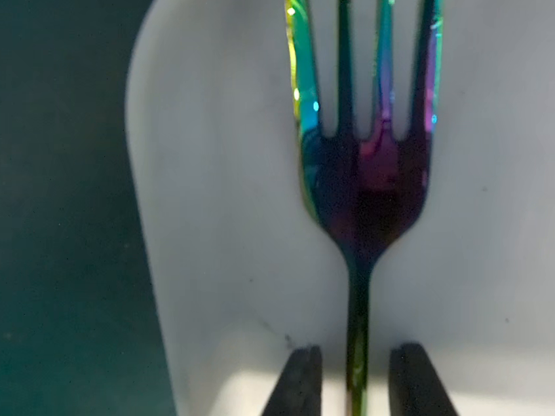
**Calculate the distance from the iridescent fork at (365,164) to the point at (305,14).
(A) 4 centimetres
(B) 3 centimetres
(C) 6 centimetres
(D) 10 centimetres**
B

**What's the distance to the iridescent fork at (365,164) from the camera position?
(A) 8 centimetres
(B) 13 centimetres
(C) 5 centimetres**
A

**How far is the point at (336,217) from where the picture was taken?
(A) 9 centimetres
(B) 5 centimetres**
A

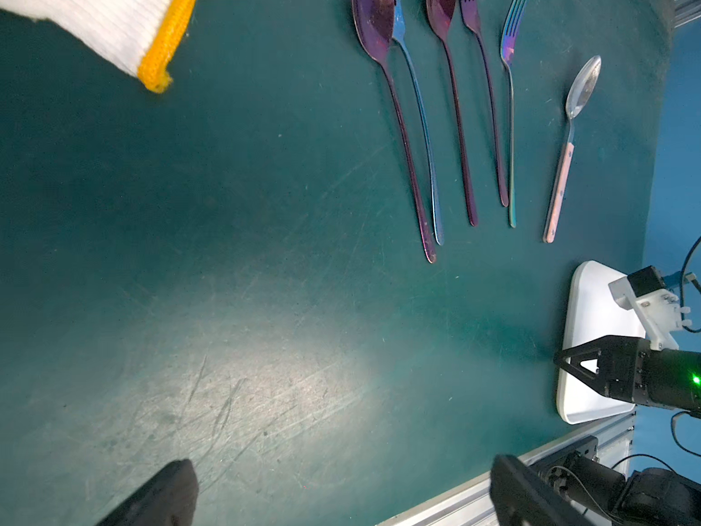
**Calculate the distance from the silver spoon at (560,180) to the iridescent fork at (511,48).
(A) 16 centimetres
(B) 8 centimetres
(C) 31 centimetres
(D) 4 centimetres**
A

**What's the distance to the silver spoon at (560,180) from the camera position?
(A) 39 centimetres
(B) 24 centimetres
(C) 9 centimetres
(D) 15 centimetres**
A

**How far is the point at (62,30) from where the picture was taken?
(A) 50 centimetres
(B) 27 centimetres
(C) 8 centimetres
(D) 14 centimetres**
D

